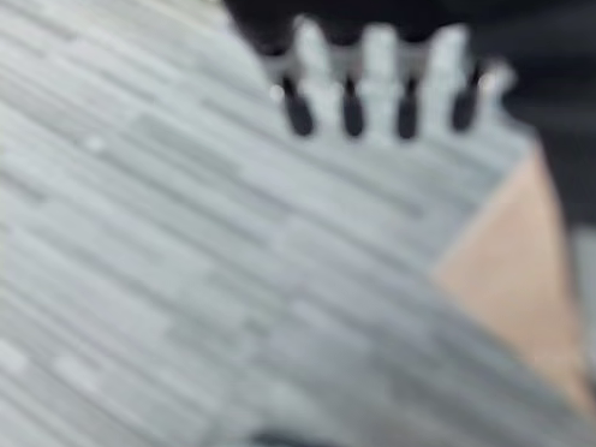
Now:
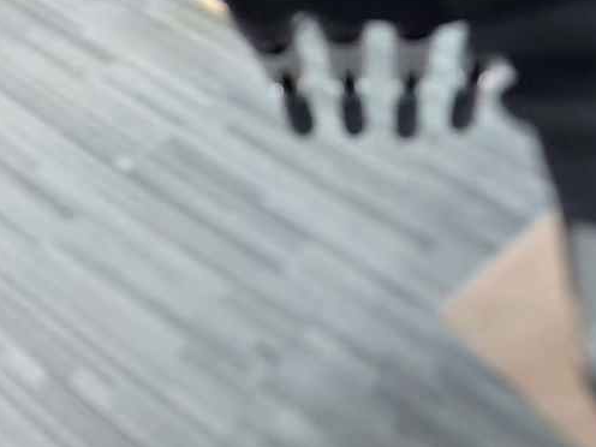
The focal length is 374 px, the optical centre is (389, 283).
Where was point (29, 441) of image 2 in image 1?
[17, 429]
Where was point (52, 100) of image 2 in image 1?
[16, 82]
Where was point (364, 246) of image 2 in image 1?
[350, 216]
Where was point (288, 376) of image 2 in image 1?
[279, 350]
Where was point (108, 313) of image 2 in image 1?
[89, 296]
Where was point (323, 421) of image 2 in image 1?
[317, 392]
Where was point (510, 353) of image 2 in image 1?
[502, 312]
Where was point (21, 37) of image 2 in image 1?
out of view
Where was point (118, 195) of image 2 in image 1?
[90, 176]
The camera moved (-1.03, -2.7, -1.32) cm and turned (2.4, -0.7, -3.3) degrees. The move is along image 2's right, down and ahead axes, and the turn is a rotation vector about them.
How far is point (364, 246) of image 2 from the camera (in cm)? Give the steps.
Same point in image 1: (350, 216)
Lens distortion: small
Without the rotation = (350, 216) rotated by (-2.4, 0.7, 3.3) degrees = (358, 230)
Disparity in y = 230 − 246 = -16 px
Pixels from centre = 230 − 283 = -53 px
Depth = (focal length × move down − pixels from centre × move ahead) ÷ disparity = (374 × (-2.7) − (-53) × (-1.32)) ÷ (-16) = (-1009.8 − 69.96) ÷ (-16) = -1079.76 ÷ (-16) = 67.5 cm
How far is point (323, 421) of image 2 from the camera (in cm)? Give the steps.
Same point in image 1: (317, 392)
Lens distortion: small
Without the rotation = (317, 392) rotated by (-2.4, 0.7, 3.3) degrees = (314, 405)
Disparity in y = 405 − 421 = -16 px
Pixels from centre = 405 − 283 = 122 px
Depth = (focal length × move down − pixels from centre × move ahead) ÷ disparity = (374 × (-2.7) − 122 × (-1.32)) ÷ (-16) = (-1009.8 − (-161.04)) ÷ (-16) = -848.76 ÷ (-16) = 53.0 cm
